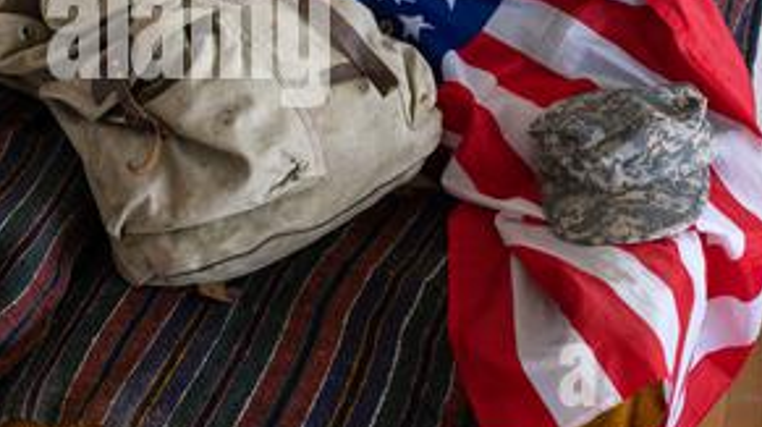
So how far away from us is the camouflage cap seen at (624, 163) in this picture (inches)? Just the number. 76.2
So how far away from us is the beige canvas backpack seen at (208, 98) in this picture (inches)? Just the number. 76.9
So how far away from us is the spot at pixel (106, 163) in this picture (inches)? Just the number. 78.8
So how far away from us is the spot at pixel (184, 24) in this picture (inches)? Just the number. 78.5
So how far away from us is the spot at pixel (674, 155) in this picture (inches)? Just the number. 76.2
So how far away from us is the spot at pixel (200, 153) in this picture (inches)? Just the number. 77.5
